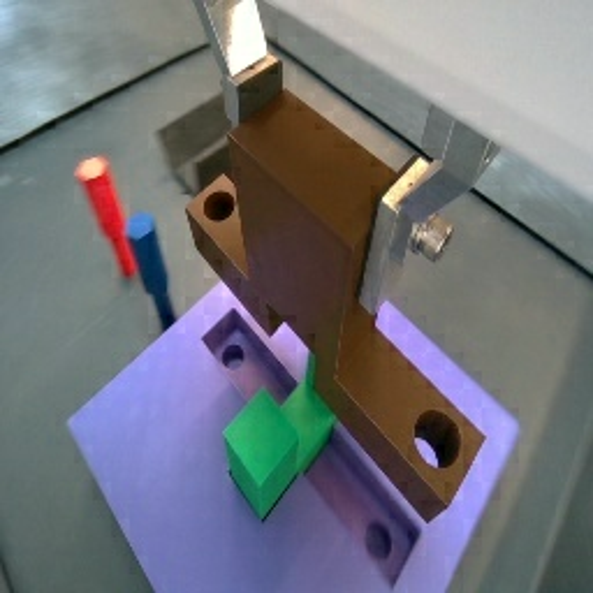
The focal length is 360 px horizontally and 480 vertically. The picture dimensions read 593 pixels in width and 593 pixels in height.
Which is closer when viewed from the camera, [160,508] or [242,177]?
[242,177]

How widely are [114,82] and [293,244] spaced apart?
505 millimetres

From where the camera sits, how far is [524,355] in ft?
1.16

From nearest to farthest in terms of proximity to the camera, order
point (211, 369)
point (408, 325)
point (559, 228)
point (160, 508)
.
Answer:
point (160, 508) < point (211, 369) < point (408, 325) < point (559, 228)

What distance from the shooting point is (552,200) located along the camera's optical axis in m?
0.42

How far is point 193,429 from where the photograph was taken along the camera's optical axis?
0.25m

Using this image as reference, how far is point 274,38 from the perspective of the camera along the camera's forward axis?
23.85 inches

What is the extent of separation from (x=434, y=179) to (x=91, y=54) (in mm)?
569

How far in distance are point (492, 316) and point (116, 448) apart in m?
0.36

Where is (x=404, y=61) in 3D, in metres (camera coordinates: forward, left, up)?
(0.067, -0.021, 0.033)

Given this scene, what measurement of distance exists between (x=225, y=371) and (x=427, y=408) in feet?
0.56

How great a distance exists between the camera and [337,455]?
270 millimetres

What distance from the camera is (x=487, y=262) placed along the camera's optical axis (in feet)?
1.34

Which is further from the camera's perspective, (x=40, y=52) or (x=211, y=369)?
(x=40, y=52)

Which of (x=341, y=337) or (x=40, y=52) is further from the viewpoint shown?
(x=40, y=52)

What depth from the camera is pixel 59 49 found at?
1.594 ft

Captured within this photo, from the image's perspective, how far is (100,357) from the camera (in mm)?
334

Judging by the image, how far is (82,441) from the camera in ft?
0.80

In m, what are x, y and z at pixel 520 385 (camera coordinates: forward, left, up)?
(0.339, -0.217, -0.061)

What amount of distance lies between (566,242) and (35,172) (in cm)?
63.8

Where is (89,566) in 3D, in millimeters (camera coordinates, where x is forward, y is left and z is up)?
(258, 144, -144)

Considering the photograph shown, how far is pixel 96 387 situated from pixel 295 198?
0.27m

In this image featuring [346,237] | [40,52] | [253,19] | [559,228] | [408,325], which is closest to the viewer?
[346,237]
